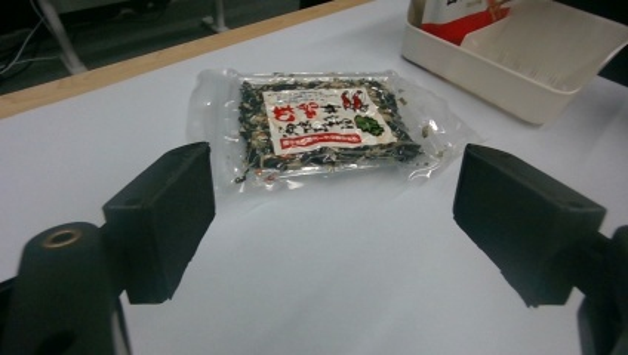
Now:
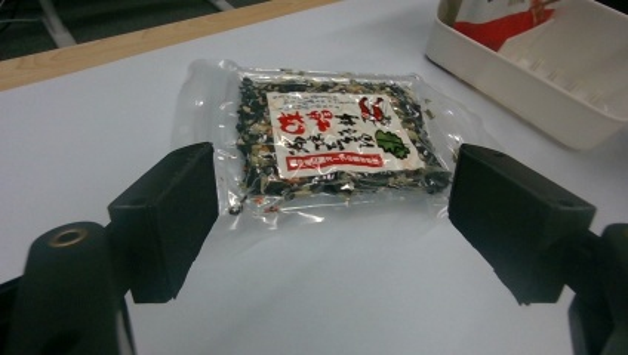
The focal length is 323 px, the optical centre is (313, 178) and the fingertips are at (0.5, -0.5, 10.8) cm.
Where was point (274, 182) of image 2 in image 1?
[270, 158]
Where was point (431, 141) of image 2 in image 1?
[404, 122]
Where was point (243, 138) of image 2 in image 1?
[244, 127]
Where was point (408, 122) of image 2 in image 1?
[383, 108]
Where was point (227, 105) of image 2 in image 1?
[230, 103]
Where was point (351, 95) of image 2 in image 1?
[335, 90]
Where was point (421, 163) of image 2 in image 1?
[394, 138]
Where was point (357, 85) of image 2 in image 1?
[340, 81]
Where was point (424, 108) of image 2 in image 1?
[398, 97]
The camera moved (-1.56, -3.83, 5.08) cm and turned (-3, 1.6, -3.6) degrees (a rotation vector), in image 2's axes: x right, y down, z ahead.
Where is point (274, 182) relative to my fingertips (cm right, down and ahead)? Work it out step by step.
Same point in image 1: (270, 158)
Lens distortion: small
With the camera's turn undone = (270, 158) rotated by (3, -1.6, 3.6) degrees = (262, 138)
Shift in y = 138 - 182 = -44 px
Pixels from centre = 138 - 178 = -40 px
Depth = (focal length * move down - pixels from centre * move ahead) / shift = (323 * (-3.83) - (-40) * 5.08) / (-44) = (-1237.09 - (-203.2)) / (-44) = -1033.89 / (-44) = 23.5 cm
Right of the camera = (x - centre x) * depth / focal length = (274 - 313) * 23.5 / 323 = -2.8 cm
Down from the camera = (y - centre y) * depth / focal length = (182 - 178) * 23.5 / 323 = 0.3 cm
Offset = (right, down, depth) - fingertips = (-2.8, 0.3, 23.5) - (0.5, -0.5, 10.8) = (-3.3, 0.8, 12.7) cm
Would closing now pinch that exact spot? no
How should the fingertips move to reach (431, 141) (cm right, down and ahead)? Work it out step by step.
Same point in image 1: (404, 122)
Lens distortion: small
With the camera's turn undone = (404, 122) rotated by (3, -1.6, 3.6) degrees = (399, 110)
Shift in x = 399 - 431 = -32 px
Pixels from centre = 399 - 313 = 86 px
Depth = (focal length * move right - pixels from centre * move ahead) / shift = (323 * (-1.56) - 86 * 5.08) / (-32) = (-503.88 - 436.88) / (-32) = -940.76 / (-32) = 29.4 cm
Right of the camera = (x - centre x) * depth / focal length = (431 - 313) * 29.4 / 323 = 10.7 cm
Down from the camera = (y - centre y) * depth / focal length = (141 - 178) * 29.4 / 323 = -3.4 cm
Offset = (right, down, depth) - fingertips = (10.7, -3.4, 29.4) - (0.5, -0.5, 10.8) = (10.2, -2.9, 18.6) cm
Would closing now pinch that exact spot? no
